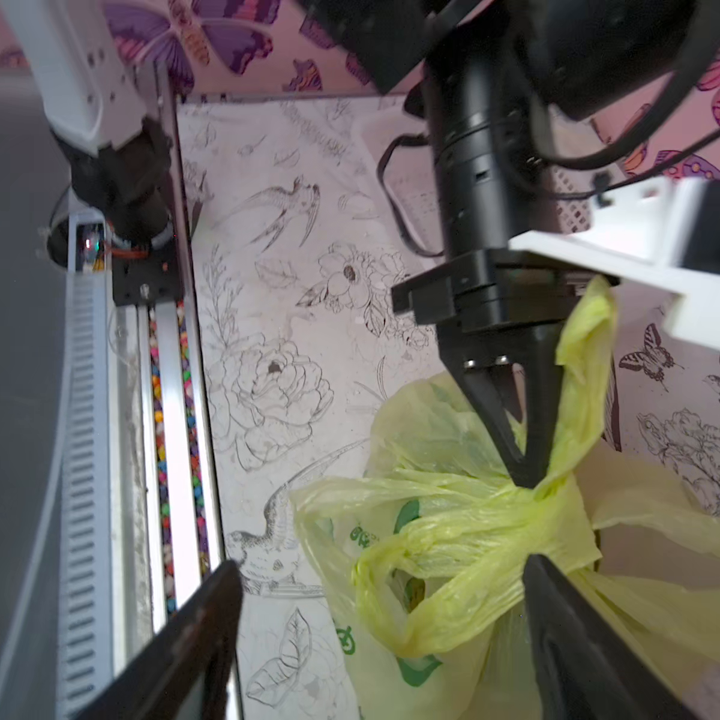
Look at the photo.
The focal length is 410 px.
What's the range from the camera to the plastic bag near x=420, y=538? 182 mm
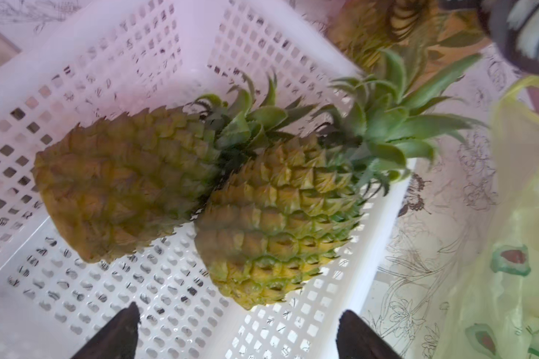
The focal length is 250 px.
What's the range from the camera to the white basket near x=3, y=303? 203 mm
